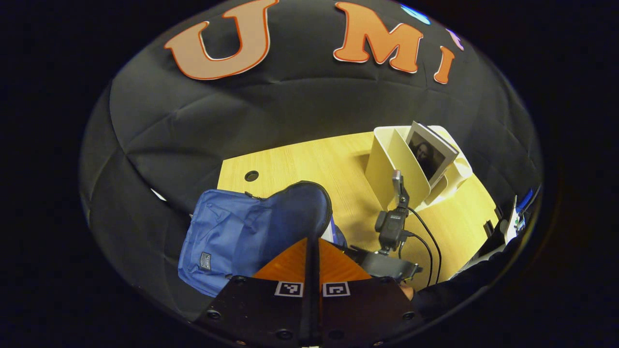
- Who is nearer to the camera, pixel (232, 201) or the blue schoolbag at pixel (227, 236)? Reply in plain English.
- Looking at pixel (232, 201) and the blue schoolbag at pixel (227, 236), what sits nearer the lens is the blue schoolbag at pixel (227, 236).
